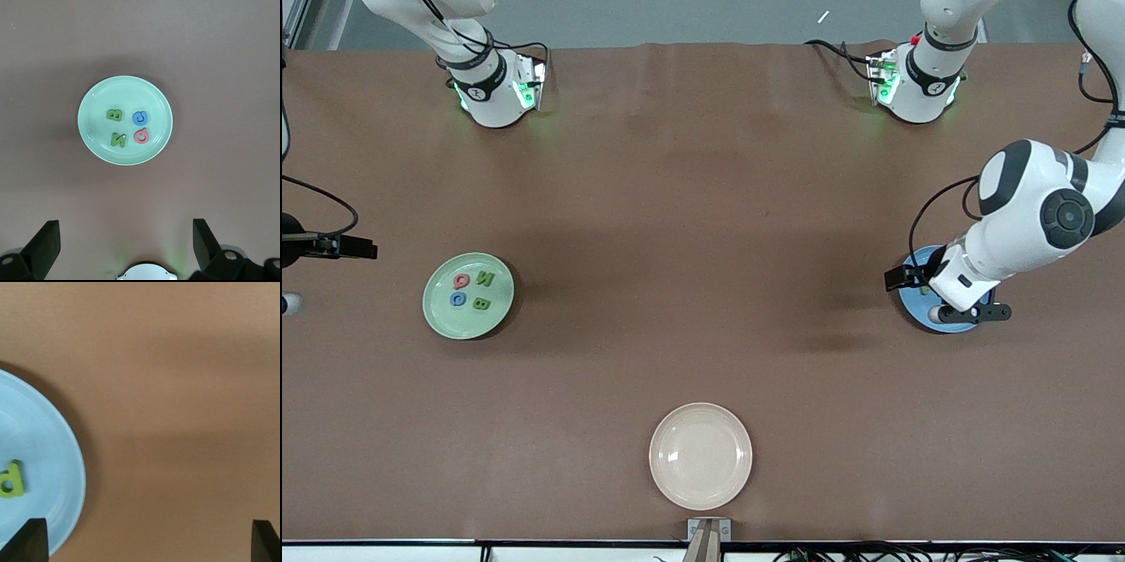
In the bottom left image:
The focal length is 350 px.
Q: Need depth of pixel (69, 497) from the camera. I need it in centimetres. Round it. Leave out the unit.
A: 32
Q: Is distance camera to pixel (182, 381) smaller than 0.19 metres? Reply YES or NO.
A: NO.
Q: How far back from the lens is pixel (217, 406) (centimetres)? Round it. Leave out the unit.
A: 32
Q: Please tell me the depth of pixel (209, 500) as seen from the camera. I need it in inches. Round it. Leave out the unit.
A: 14
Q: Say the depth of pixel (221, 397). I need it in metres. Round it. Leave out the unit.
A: 0.31
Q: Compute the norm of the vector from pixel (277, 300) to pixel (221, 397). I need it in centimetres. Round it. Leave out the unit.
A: 10
